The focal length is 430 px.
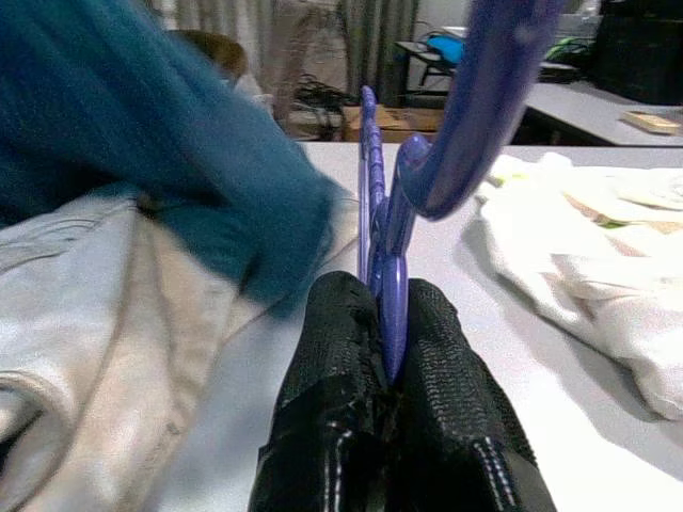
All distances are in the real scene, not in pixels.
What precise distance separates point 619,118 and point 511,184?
0.641m

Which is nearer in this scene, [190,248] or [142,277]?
[142,277]

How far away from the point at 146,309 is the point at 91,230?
81 mm

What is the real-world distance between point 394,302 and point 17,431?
0.171 m

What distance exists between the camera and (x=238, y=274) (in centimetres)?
30.6

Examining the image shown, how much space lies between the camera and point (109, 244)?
0.265m

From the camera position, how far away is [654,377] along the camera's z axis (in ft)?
0.787

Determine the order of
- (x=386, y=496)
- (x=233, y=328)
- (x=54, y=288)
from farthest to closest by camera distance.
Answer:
(x=233, y=328) → (x=54, y=288) → (x=386, y=496)

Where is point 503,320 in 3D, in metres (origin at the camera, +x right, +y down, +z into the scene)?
(0.120, 0.050, 0.321)

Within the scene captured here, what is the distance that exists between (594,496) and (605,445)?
34 millimetres

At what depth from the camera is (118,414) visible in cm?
18.7

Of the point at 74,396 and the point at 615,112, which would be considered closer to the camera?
the point at 74,396

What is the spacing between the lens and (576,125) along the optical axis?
842mm

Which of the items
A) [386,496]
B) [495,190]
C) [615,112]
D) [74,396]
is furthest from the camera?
[615,112]

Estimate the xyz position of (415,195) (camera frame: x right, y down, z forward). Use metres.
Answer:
(0.010, -0.008, 0.060)

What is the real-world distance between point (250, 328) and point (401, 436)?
0.240 meters

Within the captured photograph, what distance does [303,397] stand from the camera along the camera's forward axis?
60 mm

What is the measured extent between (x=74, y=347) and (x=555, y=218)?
385mm

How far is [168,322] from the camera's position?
245mm

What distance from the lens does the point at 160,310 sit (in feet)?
0.798

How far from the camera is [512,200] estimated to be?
1.396ft

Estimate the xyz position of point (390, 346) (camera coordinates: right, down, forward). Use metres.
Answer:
(0.008, 0.015, 0.071)

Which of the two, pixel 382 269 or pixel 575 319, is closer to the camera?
pixel 382 269
